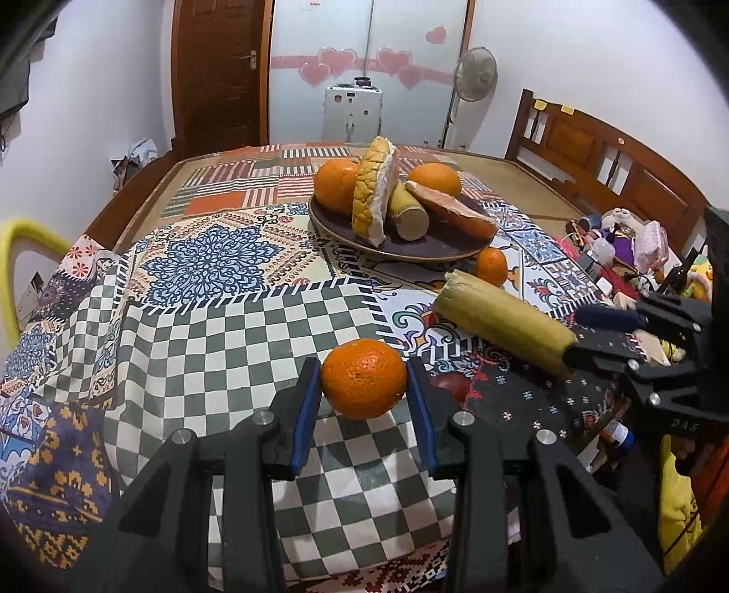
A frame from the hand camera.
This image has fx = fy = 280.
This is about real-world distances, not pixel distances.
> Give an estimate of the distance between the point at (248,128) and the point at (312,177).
about 75.6 inches
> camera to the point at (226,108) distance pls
about 74.5 inches
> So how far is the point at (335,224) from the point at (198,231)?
about 6.2 inches
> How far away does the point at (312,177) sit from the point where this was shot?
about 33.5 inches
